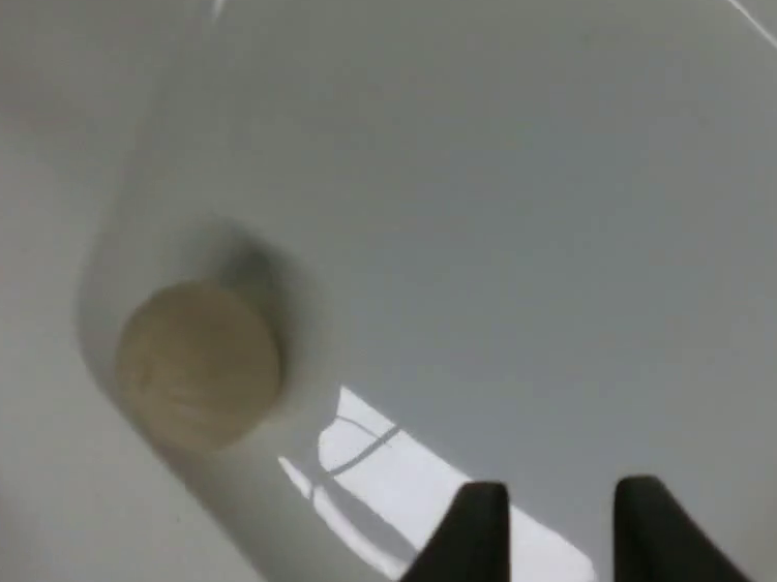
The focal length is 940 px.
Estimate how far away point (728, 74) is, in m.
0.24
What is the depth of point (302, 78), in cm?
30.6
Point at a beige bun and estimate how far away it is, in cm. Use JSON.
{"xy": [198, 363], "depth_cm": 32.8}
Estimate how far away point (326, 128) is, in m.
0.31
